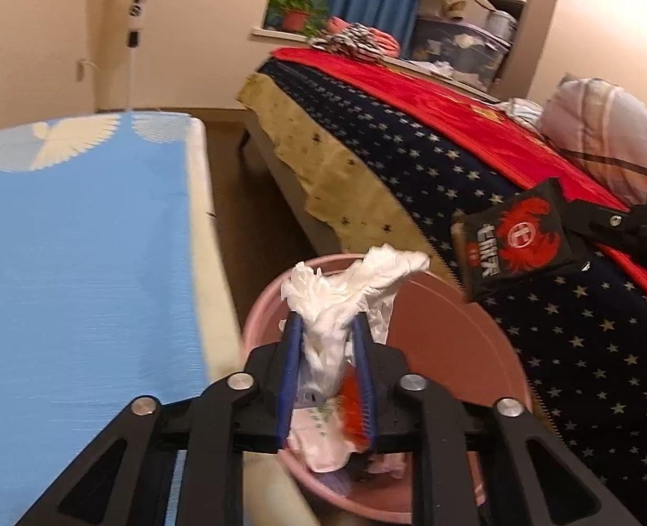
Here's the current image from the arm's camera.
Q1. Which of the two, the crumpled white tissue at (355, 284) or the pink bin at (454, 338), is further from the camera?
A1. the pink bin

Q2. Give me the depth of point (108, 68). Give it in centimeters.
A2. around 102.5 centimeters

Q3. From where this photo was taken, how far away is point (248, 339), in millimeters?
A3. around 216 millimeters

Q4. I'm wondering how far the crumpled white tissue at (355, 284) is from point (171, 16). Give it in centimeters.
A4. around 154.1 centimeters

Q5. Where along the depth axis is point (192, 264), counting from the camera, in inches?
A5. around 9.6 inches

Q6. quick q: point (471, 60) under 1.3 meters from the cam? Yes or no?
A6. no

